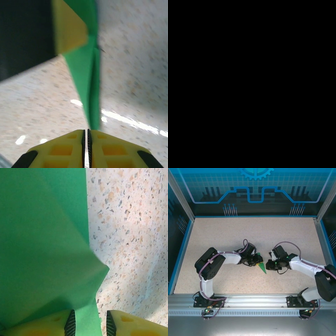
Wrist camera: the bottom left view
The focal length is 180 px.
How much larger is the depth of the surface at x=137, y=229 than that of the surface at x=41, y=204, in centimetres? Leave out the unit.

5.2

Is the green paper seen at x=11, y=235 nearer to the point the photo was taken from than the surface at x=97, y=290?

yes

Report the depth value at the surface at x=119, y=268. Measure in centimetres. Leave out the unit.

11.4

distance camera the surface at x=3, y=199
Measure in centimetres. Leave out the unit.

5.4

Which lies at a shorter distance from the camera: the surface at x=15, y=312 or the surface at x=130, y=264?

surface at x=15, y=312

